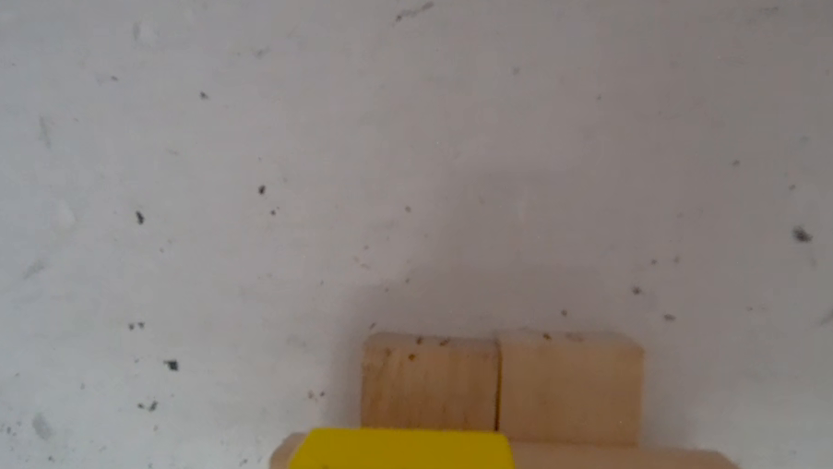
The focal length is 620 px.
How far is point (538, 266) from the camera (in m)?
0.120
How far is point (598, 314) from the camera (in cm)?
12.0
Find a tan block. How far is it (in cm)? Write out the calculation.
Position in the image: (569, 378)
Edges: (500, 386), (642, 389)
Size in pixels = √((642 − 500)² + (389 − 386)²) = 142 px
Actual size ≈ 2.4 cm
Depth = focal length × actual size ÷ size in pixels = 620 × 2.4 ÷ 142 = 10.5 cm
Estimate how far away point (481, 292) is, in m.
0.122
